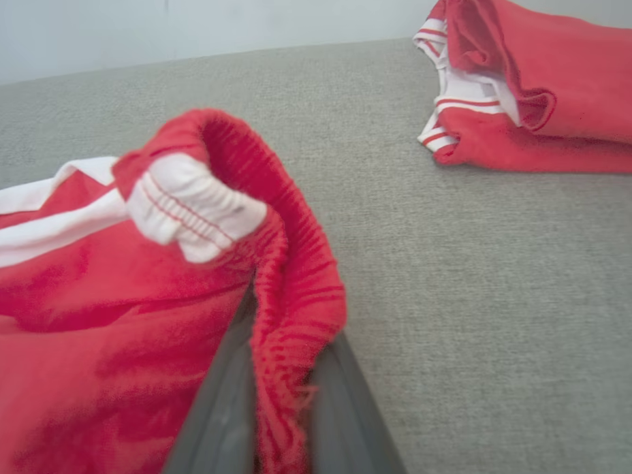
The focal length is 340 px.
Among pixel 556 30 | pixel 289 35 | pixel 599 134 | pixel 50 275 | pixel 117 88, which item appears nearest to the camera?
pixel 50 275

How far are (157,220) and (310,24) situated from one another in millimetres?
452

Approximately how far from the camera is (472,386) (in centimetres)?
12.2

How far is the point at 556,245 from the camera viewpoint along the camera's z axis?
0.15m

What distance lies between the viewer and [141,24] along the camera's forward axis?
1.413ft

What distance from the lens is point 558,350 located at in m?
0.13

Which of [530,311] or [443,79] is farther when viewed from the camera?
[443,79]

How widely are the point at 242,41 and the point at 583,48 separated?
15.21 inches

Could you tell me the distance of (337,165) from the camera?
0.19 meters

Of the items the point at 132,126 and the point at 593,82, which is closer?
the point at 593,82

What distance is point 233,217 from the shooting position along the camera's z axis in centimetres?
8.0

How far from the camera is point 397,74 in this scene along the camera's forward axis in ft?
0.84

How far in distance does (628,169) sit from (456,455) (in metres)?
0.17

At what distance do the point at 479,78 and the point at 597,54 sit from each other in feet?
0.19

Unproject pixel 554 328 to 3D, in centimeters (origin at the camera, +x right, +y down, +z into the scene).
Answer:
(9.4, 3.6, 13.3)

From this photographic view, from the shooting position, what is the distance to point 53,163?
21.2 cm

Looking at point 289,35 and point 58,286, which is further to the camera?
point 289,35

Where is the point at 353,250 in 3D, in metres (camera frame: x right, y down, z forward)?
(0.017, 0.007, 0.157)

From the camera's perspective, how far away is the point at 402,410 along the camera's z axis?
118 millimetres

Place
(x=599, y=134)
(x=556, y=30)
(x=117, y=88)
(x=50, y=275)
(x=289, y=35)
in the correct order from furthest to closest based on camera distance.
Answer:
1. (x=289, y=35)
2. (x=117, y=88)
3. (x=556, y=30)
4. (x=599, y=134)
5. (x=50, y=275)

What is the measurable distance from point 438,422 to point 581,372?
0.190ft

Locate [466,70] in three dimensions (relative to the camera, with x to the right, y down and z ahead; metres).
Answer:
(0.096, -0.107, 0.228)

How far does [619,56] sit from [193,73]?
284mm
